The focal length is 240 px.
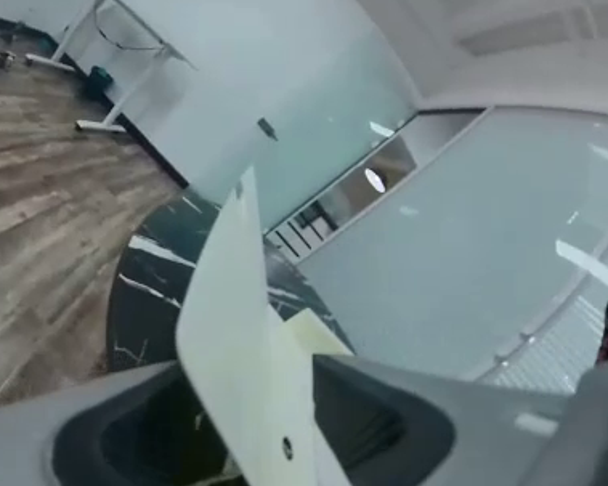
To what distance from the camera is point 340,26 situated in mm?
1725

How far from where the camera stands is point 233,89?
5.791ft

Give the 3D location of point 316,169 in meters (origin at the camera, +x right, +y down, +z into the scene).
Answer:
(0.126, -0.651, 2.137)

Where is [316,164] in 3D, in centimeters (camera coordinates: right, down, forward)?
(12.6, -68.9, 211.5)

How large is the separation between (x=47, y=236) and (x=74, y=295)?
0.283 meters

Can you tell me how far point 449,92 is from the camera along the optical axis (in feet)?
6.422

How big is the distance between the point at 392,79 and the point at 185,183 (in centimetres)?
207.8

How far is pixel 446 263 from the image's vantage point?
0.899 metres

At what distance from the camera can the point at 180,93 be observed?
5.513 feet

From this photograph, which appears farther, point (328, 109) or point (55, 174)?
point (328, 109)

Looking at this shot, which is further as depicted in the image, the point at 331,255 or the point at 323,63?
the point at 323,63

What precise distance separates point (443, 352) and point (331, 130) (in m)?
1.843

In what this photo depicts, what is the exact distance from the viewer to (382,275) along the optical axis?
3.470ft

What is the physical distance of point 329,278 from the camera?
1.251 m

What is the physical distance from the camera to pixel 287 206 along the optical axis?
2.242m

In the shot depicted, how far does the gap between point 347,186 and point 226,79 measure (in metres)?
1.470

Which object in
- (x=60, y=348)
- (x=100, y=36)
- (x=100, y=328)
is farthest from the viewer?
(x=100, y=36)

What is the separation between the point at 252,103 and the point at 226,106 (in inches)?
8.63

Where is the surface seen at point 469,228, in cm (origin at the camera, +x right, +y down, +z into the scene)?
(67.3, -5.7, 94.2)

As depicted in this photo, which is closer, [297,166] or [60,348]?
[60,348]

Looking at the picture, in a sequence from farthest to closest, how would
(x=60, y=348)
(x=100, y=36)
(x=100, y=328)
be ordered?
(x=100, y=36)
(x=100, y=328)
(x=60, y=348)

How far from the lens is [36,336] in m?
0.421

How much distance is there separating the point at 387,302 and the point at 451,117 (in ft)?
5.735
